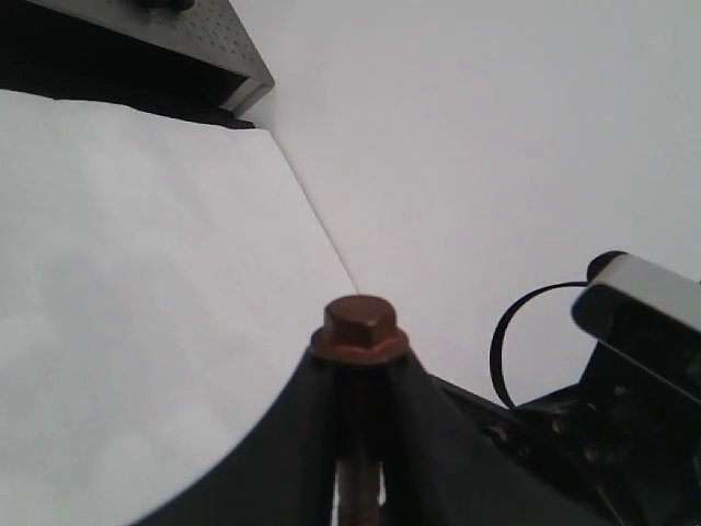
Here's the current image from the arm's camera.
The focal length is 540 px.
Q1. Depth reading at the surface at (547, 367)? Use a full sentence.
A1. The surface at (547, 367) lies at roughly 66.0cm from the camera.

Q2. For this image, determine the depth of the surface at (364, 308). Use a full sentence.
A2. Measured from the camera, the surface at (364, 308) is 10.5cm away.

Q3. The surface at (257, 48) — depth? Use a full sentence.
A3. Seen from the camera, the surface at (257, 48) lies at a depth of 80.3cm.

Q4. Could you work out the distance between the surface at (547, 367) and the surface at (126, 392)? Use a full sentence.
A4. The segment joining the surface at (547, 367) and the surface at (126, 392) has a length of 48.0cm.

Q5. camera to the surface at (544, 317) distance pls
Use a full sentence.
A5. The camera is separated from the surface at (544, 317) by 65.6cm.

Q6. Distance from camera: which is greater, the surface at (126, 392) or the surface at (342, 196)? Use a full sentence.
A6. As for the surface at (126, 392) and the surface at (342, 196), the farther away is the surface at (342, 196).

